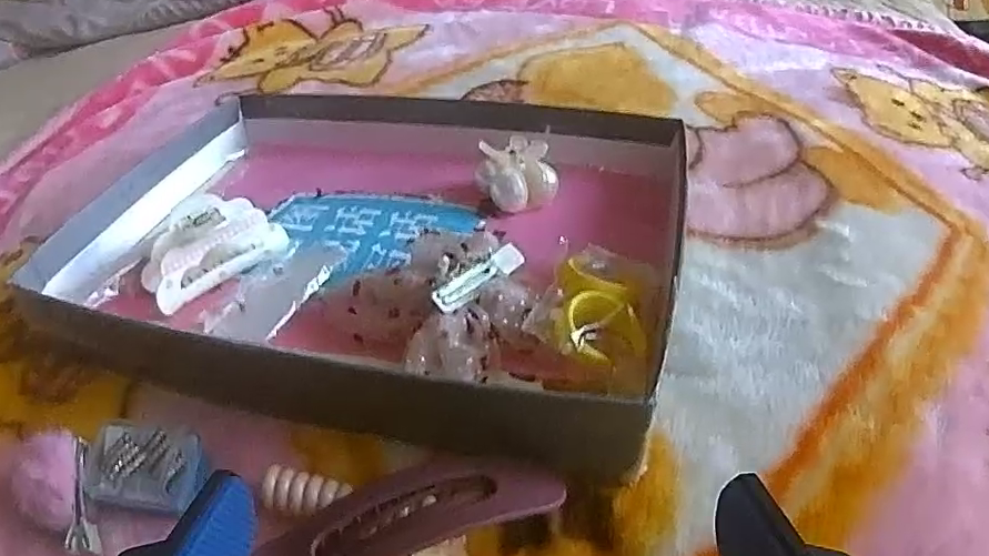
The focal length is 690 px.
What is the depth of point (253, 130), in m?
0.453
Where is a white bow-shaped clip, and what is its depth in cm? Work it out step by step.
Position in the image: (516, 172)
Edges: (477, 181), (552, 167)
Span in the image = √((552 − 477)² + (181 − 167)²) = 76 px
Physical span ≈ 4.1 cm
Depth = focal length × physical span ÷ span in the image = 690 × 4.1 ÷ 76 = 37.2 cm
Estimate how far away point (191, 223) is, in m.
0.312
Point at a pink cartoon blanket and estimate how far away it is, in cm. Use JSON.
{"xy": [880, 264], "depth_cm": 31.4}
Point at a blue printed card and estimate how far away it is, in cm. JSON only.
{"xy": [370, 231], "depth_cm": 35.4}
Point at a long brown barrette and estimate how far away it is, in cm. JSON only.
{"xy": [409, 536], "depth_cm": 19.8}
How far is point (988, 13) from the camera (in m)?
1.139
